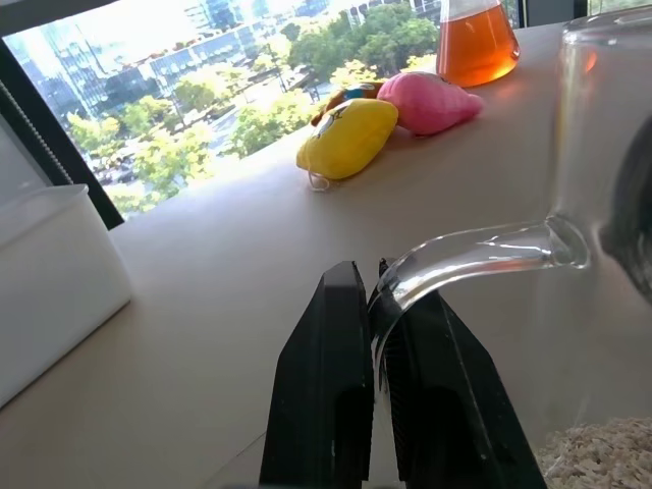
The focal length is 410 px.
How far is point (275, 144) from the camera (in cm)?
53.5
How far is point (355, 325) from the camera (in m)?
0.071
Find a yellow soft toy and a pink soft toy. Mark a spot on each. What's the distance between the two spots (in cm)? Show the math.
Yellow soft toy: pixel (351, 136), depth ≈ 35.8 cm
Pink soft toy: pixel (428, 102), depth ≈ 37.1 cm
Gap in the image plane ≈ 7.8 cm
Depth gap = 37.1 - 35.8 = 1.3 cm
Total distance = sqrt(gap in the image plane^2 + depth gap^2) = sqrt(7.8^2 + 1.3^2) = 7.9 cm
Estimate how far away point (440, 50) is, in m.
0.461
